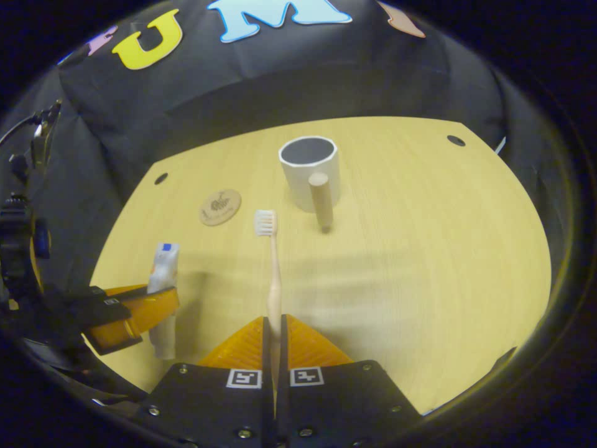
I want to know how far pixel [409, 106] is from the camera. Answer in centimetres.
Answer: It's about 42.2 centimetres away.
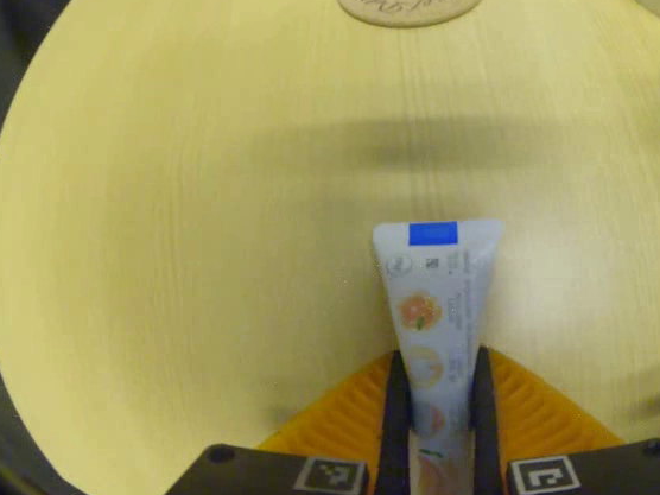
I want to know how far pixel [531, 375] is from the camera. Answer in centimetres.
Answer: It's about 11.2 centimetres away.
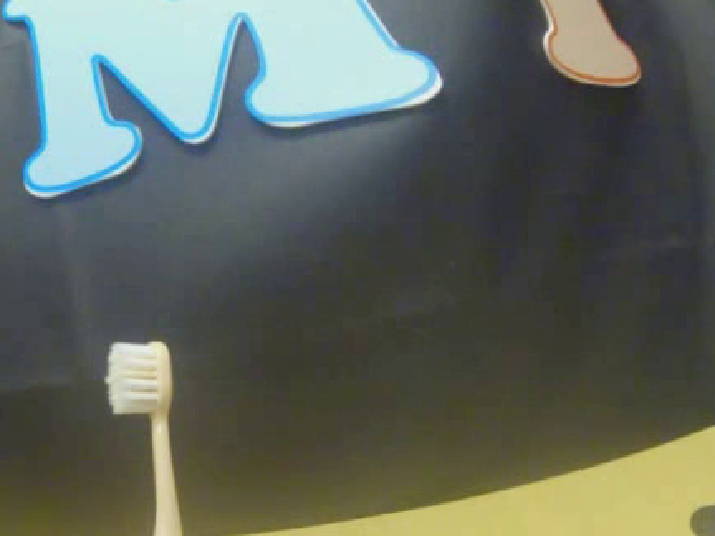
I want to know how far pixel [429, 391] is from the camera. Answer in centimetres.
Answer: It's about 44.0 centimetres away.
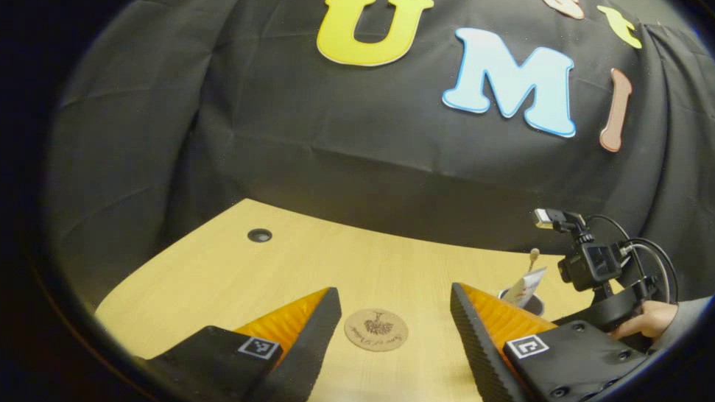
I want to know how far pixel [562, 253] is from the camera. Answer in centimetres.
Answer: It's about 58.9 centimetres away.
